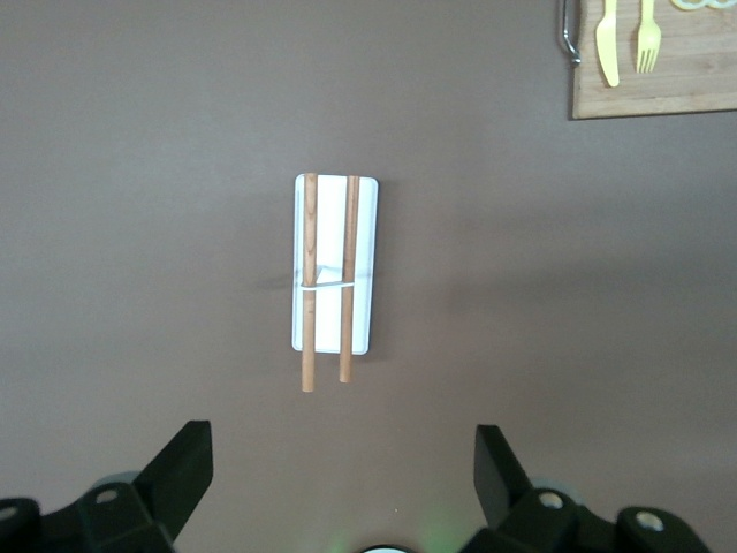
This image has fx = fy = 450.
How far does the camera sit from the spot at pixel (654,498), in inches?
26.6
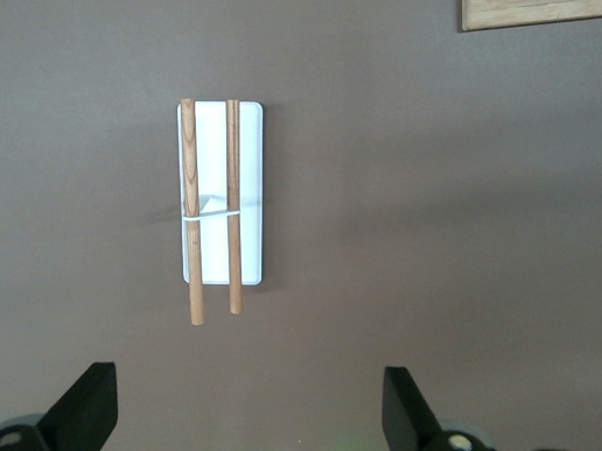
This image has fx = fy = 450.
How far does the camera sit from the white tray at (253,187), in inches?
22.9
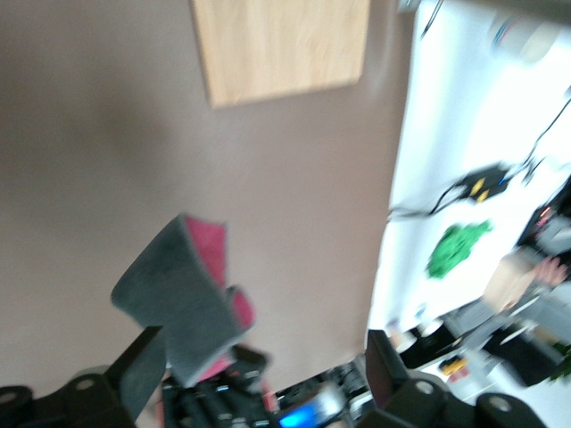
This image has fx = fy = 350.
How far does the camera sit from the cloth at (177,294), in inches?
10.5
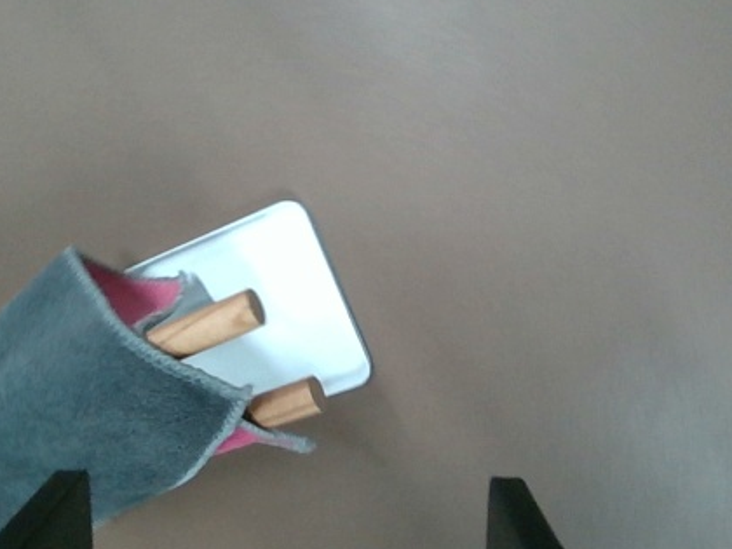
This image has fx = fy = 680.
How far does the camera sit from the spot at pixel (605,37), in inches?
12.7
